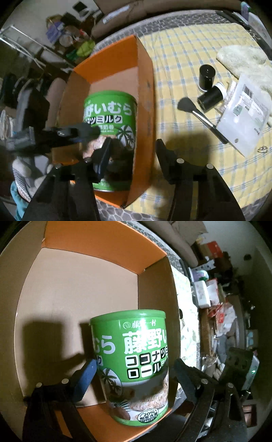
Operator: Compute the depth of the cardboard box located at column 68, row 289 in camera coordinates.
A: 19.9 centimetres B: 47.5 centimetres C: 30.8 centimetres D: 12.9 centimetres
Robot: D
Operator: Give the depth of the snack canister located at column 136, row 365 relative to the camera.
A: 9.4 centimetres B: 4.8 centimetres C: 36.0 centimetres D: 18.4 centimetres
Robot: A
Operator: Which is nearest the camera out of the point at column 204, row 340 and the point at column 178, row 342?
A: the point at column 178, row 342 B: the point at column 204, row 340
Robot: A
